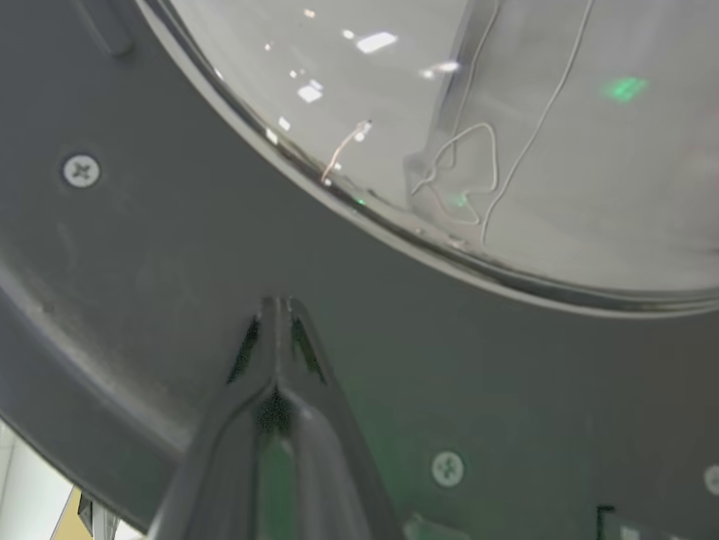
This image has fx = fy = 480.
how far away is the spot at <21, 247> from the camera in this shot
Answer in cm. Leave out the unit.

10.7

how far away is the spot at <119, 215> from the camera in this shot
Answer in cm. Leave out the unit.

12.0

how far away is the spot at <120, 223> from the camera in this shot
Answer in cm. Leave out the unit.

12.0

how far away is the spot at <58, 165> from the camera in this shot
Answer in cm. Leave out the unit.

11.6

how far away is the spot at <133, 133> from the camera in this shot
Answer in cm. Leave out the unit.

12.9

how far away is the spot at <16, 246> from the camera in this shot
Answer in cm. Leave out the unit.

10.6

